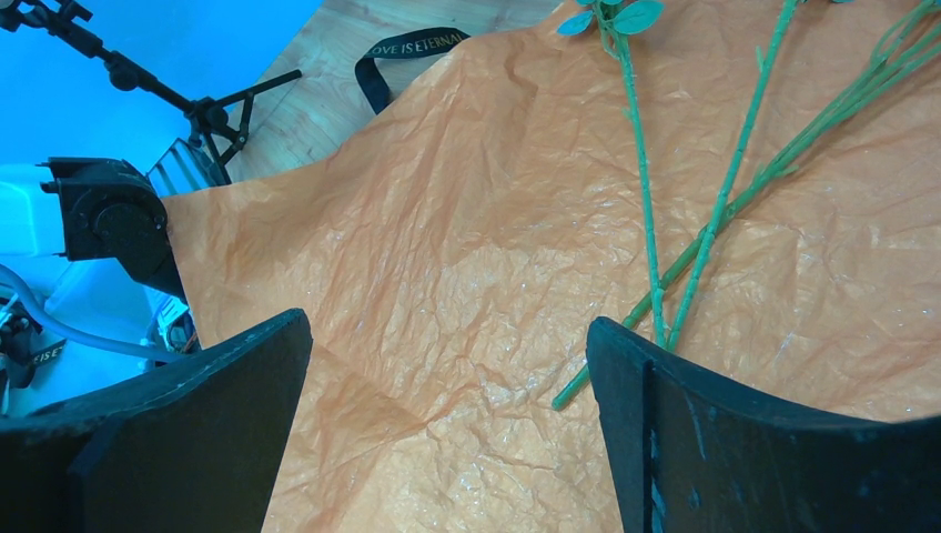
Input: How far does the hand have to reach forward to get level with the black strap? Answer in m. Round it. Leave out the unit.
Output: 0.36
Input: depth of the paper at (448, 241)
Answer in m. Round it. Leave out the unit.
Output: 0.34
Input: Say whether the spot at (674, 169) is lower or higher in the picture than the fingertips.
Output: higher
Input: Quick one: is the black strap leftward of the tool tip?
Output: yes
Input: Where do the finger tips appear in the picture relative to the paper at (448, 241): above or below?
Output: below
